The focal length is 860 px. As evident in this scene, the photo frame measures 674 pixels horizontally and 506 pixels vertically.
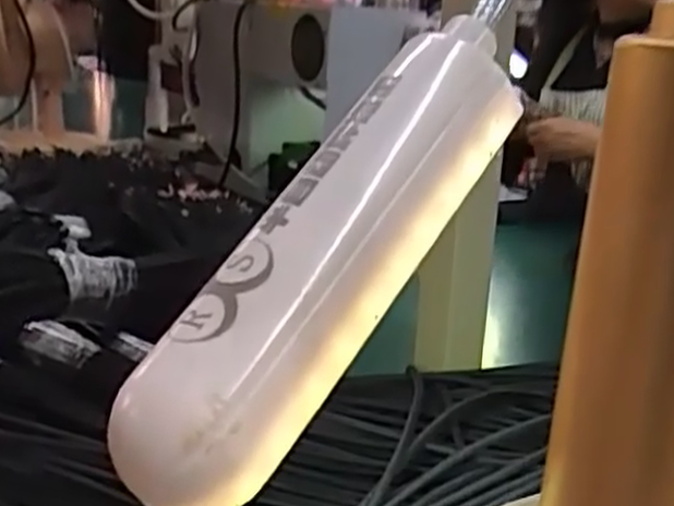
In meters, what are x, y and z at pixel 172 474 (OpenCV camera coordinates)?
(-0.020, 0.027, 0.108)

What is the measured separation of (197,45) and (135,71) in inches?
60.48

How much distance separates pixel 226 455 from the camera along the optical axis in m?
0.108

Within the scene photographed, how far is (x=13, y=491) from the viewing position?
40.3cm

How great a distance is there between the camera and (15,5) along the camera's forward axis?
53.15 inches

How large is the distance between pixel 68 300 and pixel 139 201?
625 mm

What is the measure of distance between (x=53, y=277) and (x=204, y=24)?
0.911m

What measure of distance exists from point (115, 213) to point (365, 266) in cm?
90.4

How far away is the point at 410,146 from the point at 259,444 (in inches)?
1.79

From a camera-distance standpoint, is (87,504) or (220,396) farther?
(87,504)

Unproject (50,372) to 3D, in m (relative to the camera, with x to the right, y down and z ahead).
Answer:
(-0.172, 0.072, 0.531)

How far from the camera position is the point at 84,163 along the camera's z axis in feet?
4.214

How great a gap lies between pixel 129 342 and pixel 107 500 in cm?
21.7

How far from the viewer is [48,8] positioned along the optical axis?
1.435m

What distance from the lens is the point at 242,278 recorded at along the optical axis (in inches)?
4.59

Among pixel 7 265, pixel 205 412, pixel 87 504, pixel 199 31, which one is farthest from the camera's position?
pixel 199 31

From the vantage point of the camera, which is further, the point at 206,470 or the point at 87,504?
the point at 87,504

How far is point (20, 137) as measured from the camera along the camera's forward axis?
1.629m

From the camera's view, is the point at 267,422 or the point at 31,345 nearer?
the point at 267,422

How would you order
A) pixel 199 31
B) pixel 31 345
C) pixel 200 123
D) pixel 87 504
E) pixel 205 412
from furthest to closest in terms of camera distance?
pixel 200 123 > pixel 199 31 > pixel 31 345 > pixel 87 504 > pixel 205 412

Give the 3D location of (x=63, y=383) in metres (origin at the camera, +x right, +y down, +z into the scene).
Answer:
(-0.161, 0.077, 0.521)

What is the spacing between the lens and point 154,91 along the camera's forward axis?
5.285 ft

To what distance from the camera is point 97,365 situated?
0.535 m
